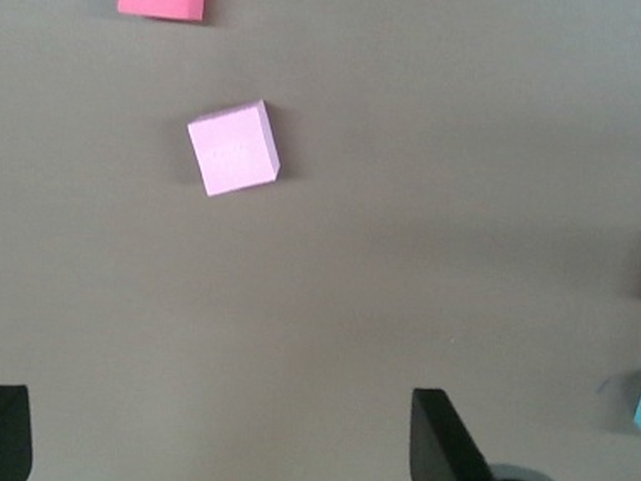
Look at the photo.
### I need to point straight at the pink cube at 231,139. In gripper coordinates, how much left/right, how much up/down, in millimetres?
left by 15; up by 63

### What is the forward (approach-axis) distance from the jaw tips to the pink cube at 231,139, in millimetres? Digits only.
379

